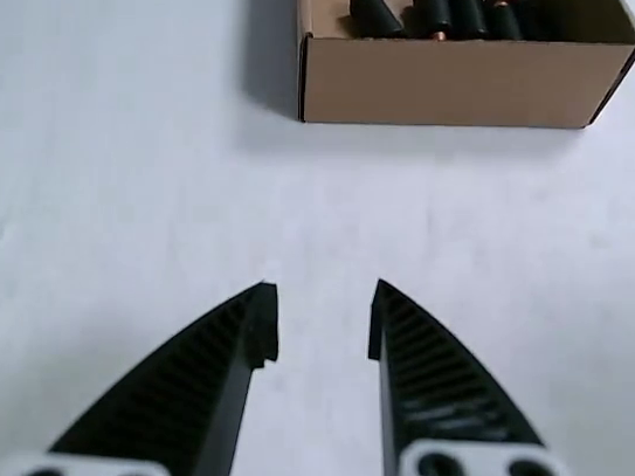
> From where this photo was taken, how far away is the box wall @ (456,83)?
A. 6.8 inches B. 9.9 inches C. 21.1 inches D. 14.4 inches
B. 9.9 inches
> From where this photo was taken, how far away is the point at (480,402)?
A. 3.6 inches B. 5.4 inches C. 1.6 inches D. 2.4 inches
A. 3.6 inches
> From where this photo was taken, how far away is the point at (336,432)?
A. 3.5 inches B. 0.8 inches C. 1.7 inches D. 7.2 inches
D. 7.2 inches
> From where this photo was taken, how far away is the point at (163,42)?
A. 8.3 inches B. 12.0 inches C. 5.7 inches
B. 12.0 inches
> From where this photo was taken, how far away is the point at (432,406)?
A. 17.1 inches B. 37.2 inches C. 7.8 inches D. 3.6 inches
D. 3.6 inches
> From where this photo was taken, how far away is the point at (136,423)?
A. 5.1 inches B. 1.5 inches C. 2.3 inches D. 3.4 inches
D. 3.4 inches
